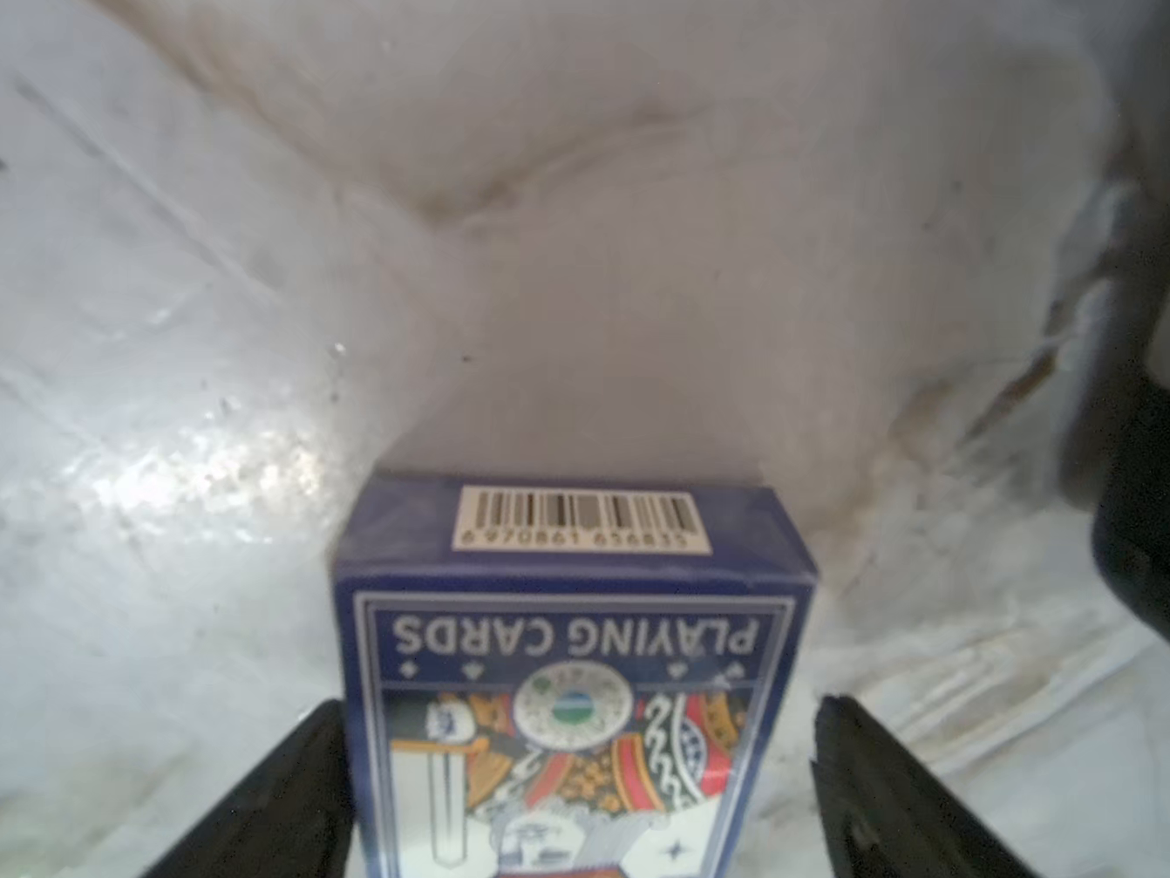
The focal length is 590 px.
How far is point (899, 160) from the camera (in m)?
0.070
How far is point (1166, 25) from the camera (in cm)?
6.7
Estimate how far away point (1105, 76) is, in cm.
6.9
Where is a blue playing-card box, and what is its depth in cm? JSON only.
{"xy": [571, 628], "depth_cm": 6.9}
